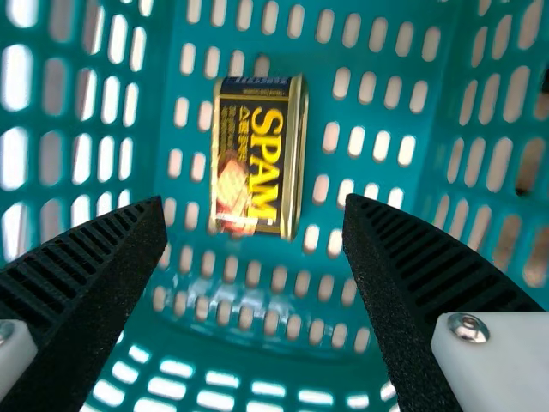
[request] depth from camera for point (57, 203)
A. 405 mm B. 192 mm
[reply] B.
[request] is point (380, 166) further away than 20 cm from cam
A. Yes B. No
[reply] A.
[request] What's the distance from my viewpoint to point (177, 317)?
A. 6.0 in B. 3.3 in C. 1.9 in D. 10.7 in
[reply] D.
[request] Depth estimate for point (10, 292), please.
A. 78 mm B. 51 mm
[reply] A.
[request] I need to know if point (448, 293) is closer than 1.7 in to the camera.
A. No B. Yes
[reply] A.
